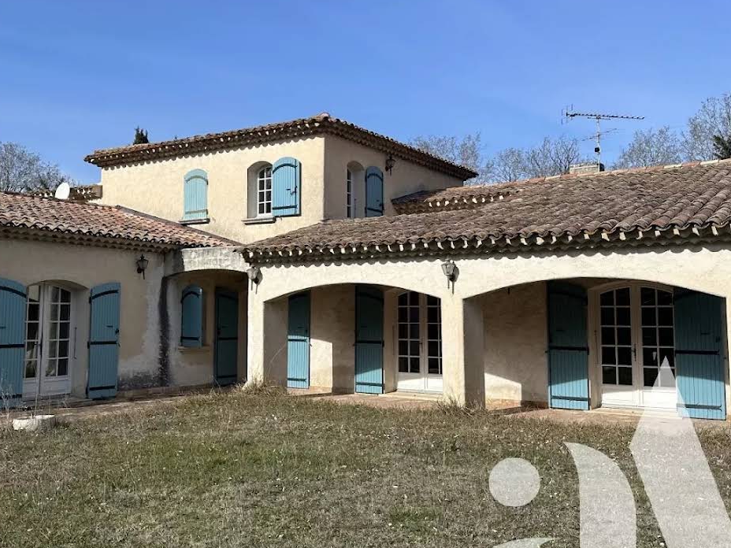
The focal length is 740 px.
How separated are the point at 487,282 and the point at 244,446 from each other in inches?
179

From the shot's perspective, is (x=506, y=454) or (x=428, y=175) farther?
(x=428, y=175)

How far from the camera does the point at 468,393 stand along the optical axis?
11.2 m

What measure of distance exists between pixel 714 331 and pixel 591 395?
2.01 meters

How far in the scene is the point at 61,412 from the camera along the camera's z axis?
1092 cm

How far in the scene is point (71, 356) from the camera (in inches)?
488

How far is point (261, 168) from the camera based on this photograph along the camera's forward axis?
52.8ft

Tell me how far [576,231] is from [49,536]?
291 inches

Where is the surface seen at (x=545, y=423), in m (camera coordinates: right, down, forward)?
(2.35, 1.97, 10.02)

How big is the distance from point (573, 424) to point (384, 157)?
29.1ft

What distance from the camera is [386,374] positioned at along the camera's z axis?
1357 cm

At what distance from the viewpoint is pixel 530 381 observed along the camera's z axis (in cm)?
1221

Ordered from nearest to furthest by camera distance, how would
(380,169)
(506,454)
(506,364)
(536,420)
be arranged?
(506,454)
(536,420)
(506,364)
(380,169)

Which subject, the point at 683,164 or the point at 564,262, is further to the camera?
the point at 683,164

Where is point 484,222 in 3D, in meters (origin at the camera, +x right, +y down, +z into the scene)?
(1.84, -0.81, 11.78)

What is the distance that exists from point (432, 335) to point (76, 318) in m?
6.25

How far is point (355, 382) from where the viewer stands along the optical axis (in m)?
13.7

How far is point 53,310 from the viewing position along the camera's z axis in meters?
12.2

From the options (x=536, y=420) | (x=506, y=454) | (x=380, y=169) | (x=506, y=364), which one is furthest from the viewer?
(x=380, y=169)

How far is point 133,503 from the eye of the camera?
5.99m

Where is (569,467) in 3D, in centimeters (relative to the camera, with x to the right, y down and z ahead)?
(198, 189, 749)

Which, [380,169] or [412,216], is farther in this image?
[380,169]

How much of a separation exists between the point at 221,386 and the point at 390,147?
6.63m
